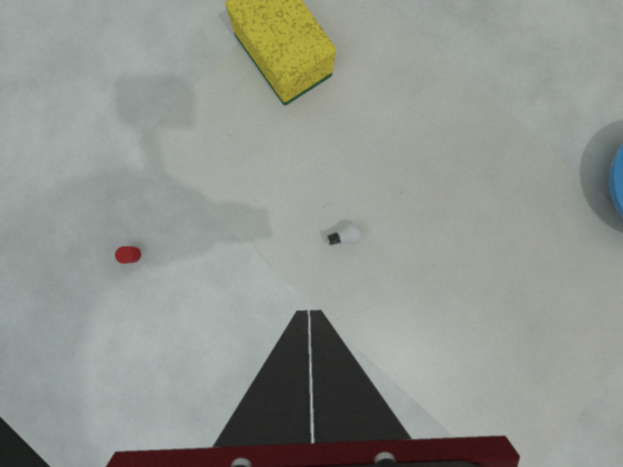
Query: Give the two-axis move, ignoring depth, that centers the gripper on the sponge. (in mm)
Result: 19 mm to the left, 172 mm up
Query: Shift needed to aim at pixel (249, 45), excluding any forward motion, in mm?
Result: 52 mm to the left, 175 mm up
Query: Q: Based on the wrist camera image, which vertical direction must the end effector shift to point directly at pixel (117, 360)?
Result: Down
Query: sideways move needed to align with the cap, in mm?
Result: 164 mm to the left
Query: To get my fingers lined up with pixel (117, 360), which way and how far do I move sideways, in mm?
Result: 179 mm to the left
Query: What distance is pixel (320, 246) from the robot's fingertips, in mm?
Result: 132 mm
